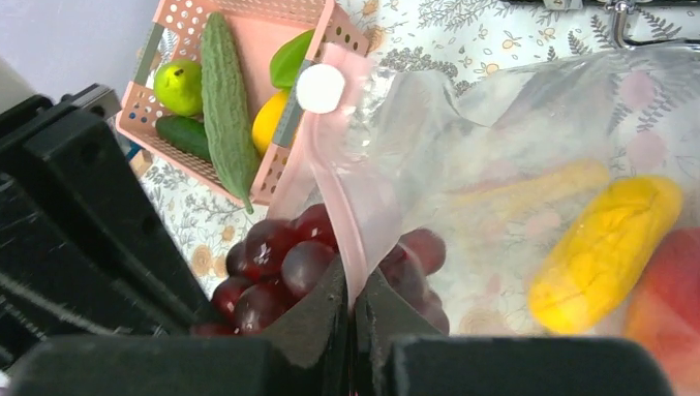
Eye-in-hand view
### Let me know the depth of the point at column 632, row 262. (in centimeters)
~27.1 cm

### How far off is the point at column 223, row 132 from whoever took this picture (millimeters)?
~458 mm

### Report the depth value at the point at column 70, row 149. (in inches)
~5.3 in

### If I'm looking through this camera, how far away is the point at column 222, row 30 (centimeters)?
~56.9 cm

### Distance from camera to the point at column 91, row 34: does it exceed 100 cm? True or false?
false

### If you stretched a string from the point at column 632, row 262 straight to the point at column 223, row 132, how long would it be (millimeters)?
~371 mm

